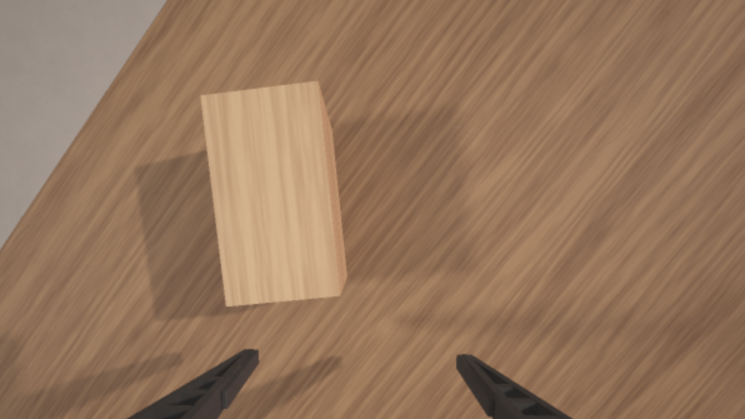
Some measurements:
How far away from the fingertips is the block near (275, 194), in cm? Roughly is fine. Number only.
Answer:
7
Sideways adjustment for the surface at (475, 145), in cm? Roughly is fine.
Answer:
6 right
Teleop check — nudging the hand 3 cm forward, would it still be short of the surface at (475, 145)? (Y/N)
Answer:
Y.
